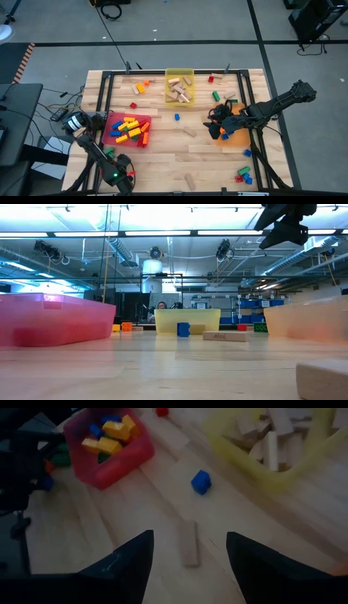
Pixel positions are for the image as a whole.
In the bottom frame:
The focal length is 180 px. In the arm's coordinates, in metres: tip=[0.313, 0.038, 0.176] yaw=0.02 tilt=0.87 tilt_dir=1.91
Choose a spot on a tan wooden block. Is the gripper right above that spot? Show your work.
Tan wooden block: at (190, 544)
Going straight down, the gripper lands at: (225, 571)
Offset right in the picture ~ -0.051 m
Offset up in the picture ~ 0.041 m
Picture right, in the arm's axes = (cos(yaw), sin(yaw)) = (cos(0.02), sin(0.02)) = (1.000, 0.020)
Picture up, in the arm's axes = (-sin(yaw), cos(yaw)) = (-0.020, 1.000)
Move = offset right * picture right + offset up * picture up = -0.051 * (1.000, 0.020) + 0.041 * (-0.020, 1.000) = (-0.052, 0.040) m
New position = tip + move = (0.313, 0.038) + (-0.052, 0.040) = (0.261, 0.078) m
Distance to move = sqrt((-0.052)**2 + 0.040**2) = 0.066 m
Lined up (within 0.02 m)? 0.066 >= 0.02, so no
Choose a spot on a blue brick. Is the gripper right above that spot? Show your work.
Blue brick: at (200, 481)
Going straight down, the gripper lands at: (225, 571)
Offset right in the picture ~ -0.023 m
Offset up in the picture ~ 0.148 m
Picture right, in the arm's axes = (cos(yaw), sin(yaw)) = (cos(0.02), sin(0.02)) = (1.000, 0.020)
Picture up, in the arm's axes = (-sin(yaw), cos(yaw)) = (-0.020, 1.000)
Move = offset right * picture right + offset up * picture up = -0.023 * (1.000, 0.020) + 0.148 * (-0.020, 1.000) = (-0.026, 0.148) m
New position = tip + move = (0.313, 0.038) + (-0.026, 0.148) = (0.287, 0.186) m
Distance to move = sqrt((-0.026)**2 + 0.148**2) = 0.150 m
Lined up (within 0.02 m)? 0.150 >= 0.02, so no
